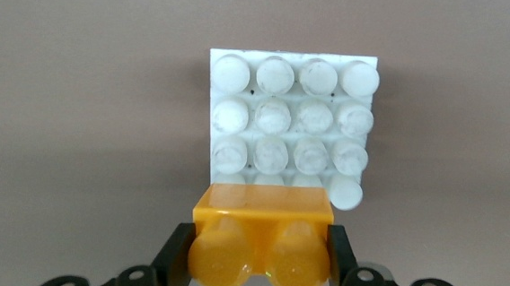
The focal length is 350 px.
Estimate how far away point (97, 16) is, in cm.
24.2
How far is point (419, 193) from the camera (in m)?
0.313
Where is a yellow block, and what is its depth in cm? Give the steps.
Location: (267, 230)
Edge pixels: (197, 236), (325, 242)
Apparent size = √((325 - 197)² + (242 - 236)²) = 128 px
Physical size ≈ 5.3 cm
Depth = focal length × physical size / apparent size = 350 × 5.3 / 128 = 14.5 cm
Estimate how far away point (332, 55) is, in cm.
26.3
